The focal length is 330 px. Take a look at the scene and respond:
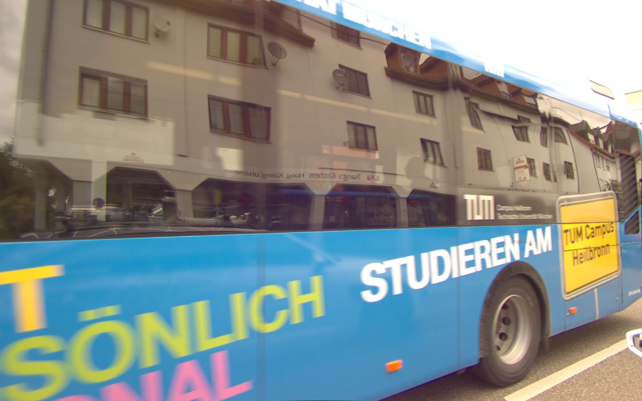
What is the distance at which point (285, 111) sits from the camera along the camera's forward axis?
345cm

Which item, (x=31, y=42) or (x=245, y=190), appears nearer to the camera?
(x=31, y=42)

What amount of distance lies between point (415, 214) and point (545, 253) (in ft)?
4.40

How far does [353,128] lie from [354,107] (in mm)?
126

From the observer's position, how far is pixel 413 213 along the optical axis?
3.26 metres

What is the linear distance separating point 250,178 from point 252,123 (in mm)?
650

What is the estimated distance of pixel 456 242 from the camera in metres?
2.54

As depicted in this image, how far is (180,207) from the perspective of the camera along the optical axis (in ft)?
7.42

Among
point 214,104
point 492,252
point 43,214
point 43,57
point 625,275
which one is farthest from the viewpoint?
point 625,275

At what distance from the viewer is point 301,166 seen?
111 inches

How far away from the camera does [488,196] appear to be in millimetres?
2854

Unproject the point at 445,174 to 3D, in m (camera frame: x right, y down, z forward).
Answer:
(1.45, -0.32, 3.89)

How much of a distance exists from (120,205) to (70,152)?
27 centimetres

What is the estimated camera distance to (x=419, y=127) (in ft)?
16.3

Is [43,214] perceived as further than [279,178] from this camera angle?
No

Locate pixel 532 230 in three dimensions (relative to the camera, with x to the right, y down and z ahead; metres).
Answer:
(1.99, 0.25, 3.13)

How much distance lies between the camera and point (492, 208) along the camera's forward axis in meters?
2.91

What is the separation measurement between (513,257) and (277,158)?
243 centimetres

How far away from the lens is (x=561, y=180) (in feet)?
13.7

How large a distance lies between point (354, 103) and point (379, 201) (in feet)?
9.89

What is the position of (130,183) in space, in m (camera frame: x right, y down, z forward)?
(-0.83, -0.08, 1.42)

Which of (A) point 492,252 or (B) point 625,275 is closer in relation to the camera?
(A) point 492,252

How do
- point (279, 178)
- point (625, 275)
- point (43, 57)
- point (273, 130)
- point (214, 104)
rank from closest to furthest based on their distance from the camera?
point (43, 57), point (214, 104), point (279, 178), point (273, 130), point (625, 275)
